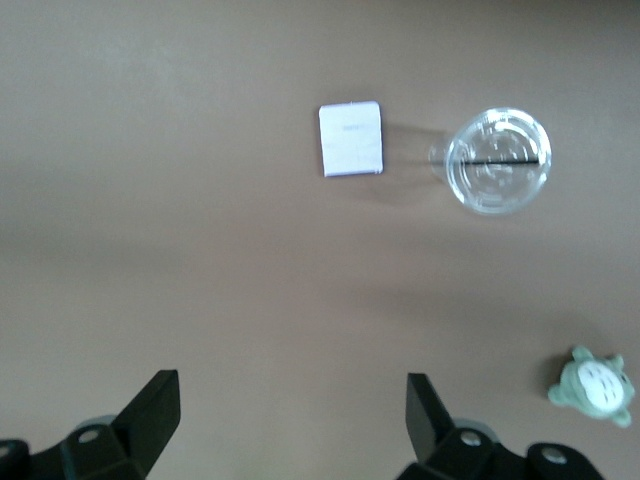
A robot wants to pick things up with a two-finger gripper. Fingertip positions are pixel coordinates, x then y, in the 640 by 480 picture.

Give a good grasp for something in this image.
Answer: [[315, 143], [386, 137]]

